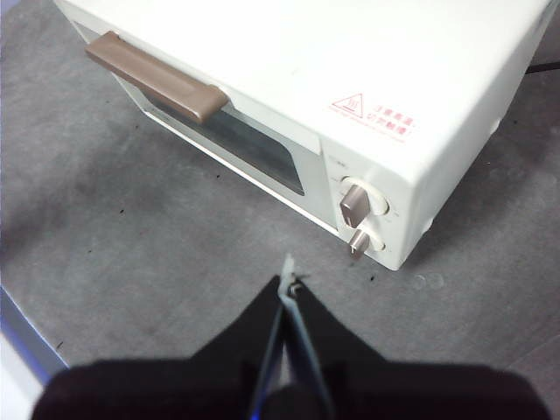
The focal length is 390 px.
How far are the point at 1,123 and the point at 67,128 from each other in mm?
118

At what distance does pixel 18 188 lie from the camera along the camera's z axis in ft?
1.704

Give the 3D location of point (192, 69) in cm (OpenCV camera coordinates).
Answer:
(-6.6, -9.7, 27.6)

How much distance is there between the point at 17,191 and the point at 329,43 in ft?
1.538

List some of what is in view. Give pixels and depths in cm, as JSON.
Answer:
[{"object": "bar handle", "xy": [153, 77], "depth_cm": 28.6}, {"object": "oven", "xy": [350, 79], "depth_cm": 24.4}]

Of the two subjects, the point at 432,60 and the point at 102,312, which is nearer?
the point at 432,60

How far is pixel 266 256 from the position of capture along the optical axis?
421mm

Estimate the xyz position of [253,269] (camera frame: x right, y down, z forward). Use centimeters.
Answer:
(-3.6, 6.5, 41.7)

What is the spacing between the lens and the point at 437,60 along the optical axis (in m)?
0.239

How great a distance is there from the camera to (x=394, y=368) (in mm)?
58

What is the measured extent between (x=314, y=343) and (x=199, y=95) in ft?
0.732

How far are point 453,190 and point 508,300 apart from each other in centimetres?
11.2

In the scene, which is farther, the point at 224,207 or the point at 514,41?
the point at 224,207

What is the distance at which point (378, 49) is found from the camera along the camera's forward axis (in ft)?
0.821

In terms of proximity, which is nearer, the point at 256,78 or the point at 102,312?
the point at 256,78

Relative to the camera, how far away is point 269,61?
0.262 m

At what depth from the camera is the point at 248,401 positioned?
0.068 metres

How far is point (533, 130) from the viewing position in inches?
16.75
